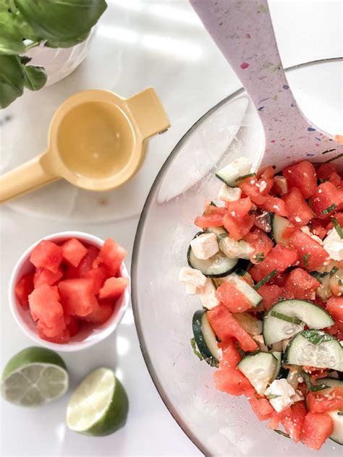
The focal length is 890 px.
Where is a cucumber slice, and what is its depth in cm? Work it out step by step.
Pixel: (293, 319)
Endpoints: (263, 327), (327, 312)
Apparent size = √((327 - 263)² + (327 - 312)²) = 66 px
Physical size ≈ 4.4 cm
Distance from the camera = focal length × physical size / apparent size = 890 × 4.4 / 66 = 59.3 cm
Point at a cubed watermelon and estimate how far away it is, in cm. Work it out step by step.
Pixel: (229, 327)
Endpoints: (209, 309), (255, 350)
Apparent size = √((255 - 209)² + (350 - 309)²) = 62 px
Physical size ≈ 4.2 cm
Distance from the camera = focal length × physical size / apparent size = 890 × 4.2 / 62 = 60.3 cm
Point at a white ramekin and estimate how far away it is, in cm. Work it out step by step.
Pixel: (88, 330)
Endpoints: (19, 259), (106, 337)
Apparent size = √((106 - 19)² + (337 - 259)²) = 117 px
Physical size ≈ 8.8 cm
Distance from the camera = focal length × physical size / apparent size = 890 × 8.8 / 117 = 66.9 cm
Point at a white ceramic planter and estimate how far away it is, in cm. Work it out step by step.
Pixel: (60, 58)
Endpoints: (30, 64), (90, 47)
Apparent size = √((90 - 30)² + (64 - 47)²) = 62 px
Physical size ≈ 4.5 cm
Distance from the camera = focal length × physical size / apparent size = 890 × 4.5 / 62 = 64.6 cm
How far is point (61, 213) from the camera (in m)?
0.706
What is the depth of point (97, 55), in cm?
70.2
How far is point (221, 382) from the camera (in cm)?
60.6
